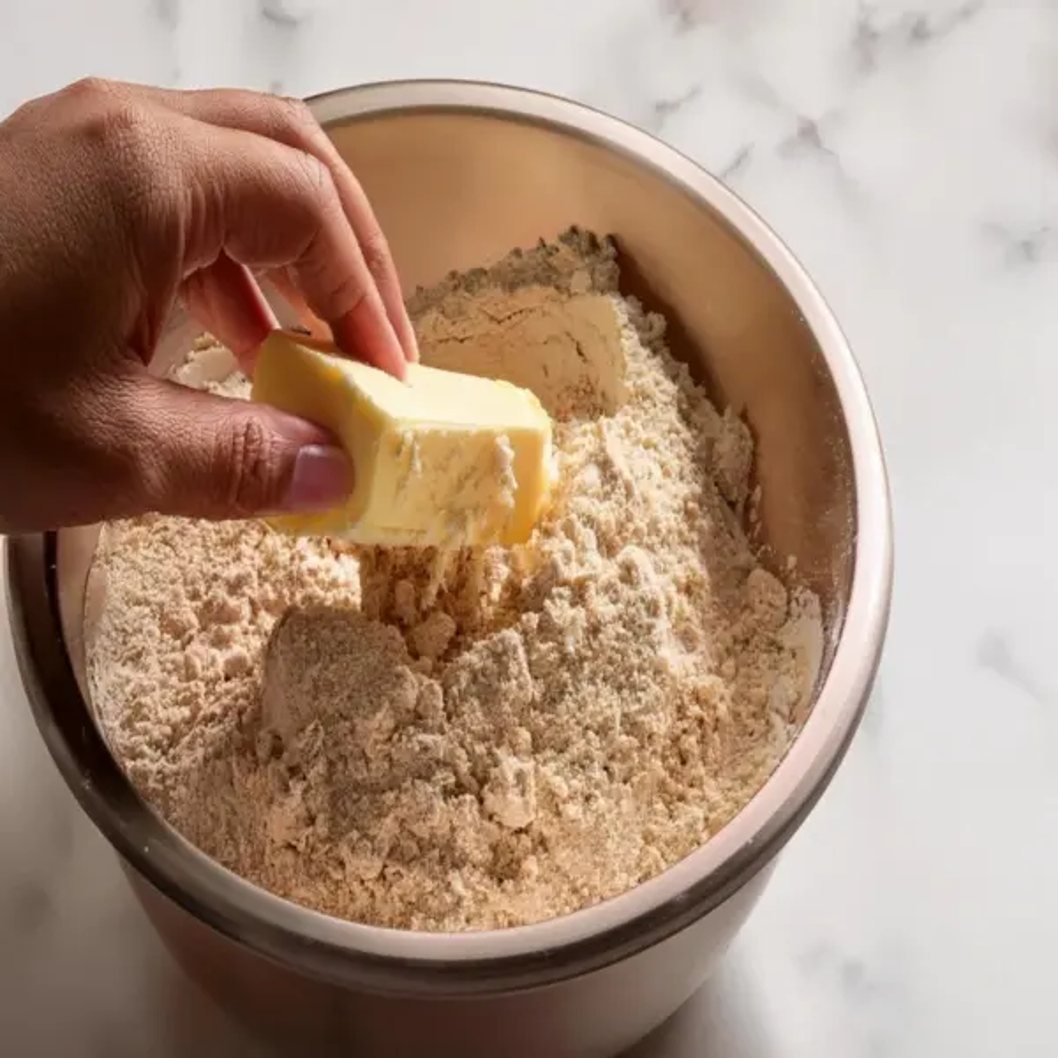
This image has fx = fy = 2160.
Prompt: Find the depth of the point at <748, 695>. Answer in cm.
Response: 51.1 centimeters.

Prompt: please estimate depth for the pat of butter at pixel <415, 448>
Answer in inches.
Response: 18.5 inches.

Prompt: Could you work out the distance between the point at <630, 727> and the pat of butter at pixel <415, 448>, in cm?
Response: 8.3 centimeters.

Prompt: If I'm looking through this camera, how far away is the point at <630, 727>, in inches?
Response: 19.5 inches.

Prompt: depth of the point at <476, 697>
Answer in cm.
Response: 49.0 centimeters.

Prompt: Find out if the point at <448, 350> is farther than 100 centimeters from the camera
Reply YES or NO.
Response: NO.

